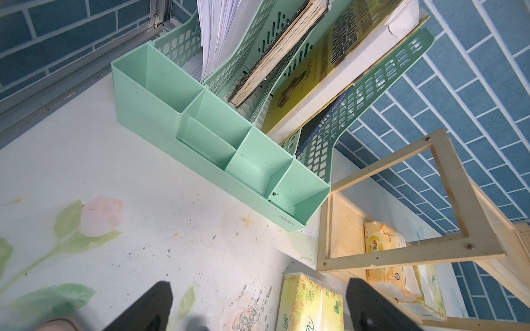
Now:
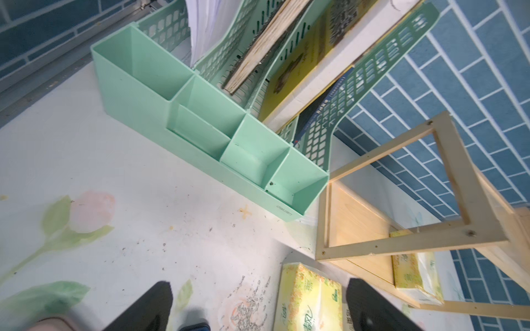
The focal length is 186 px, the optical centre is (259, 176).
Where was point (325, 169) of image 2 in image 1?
[327, 180]
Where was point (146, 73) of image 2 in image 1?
[159, 86]
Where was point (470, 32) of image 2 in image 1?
[464, 55]
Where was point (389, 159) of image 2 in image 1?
[389, 172]
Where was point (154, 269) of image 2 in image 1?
[159, 275]
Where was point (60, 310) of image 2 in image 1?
[66, 312]
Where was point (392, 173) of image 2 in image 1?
[393, 187]
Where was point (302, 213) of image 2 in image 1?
[304, 224]
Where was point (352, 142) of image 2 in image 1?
[353, 155]
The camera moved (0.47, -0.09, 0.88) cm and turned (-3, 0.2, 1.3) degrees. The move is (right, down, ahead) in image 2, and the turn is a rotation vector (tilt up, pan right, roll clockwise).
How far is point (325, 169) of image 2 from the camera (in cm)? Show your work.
Same point in image 1: (327, 180)
Lens distortion: small
With the camera's turn undone = (327, 180) rotated by (3, -0.2, -1.3) degrees = (326, 169)
Disparity in x = 326 - 325 = 1 px, too small to triangulate
Estimated depth: about 31.7 cm
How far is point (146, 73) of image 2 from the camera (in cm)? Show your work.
Same point in image 1: (159, 86)
Lens distortion: small, but non-square pixels can throw off triangulation
Estimated depth: about 25.8 cm
